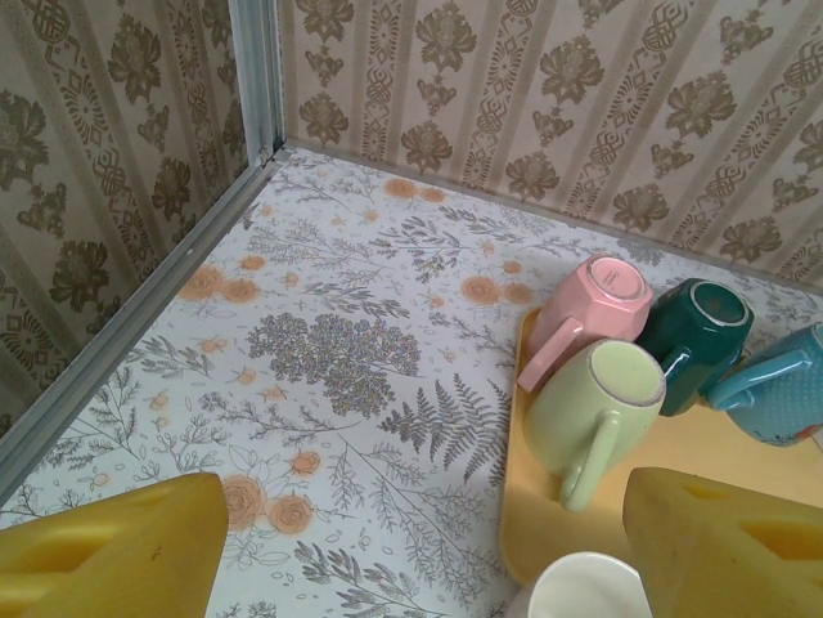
Which way should a virtual pan shift the view, left or right, so that the yellow tray @ (701,443) drifts toward the centre? Return JSON.
Answer: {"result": "right"}
Which direction, right or left, would the green mug @ (698,325) travel in this view if relocated to the gripper's other side? Return JSON.
Answer: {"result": "left"}
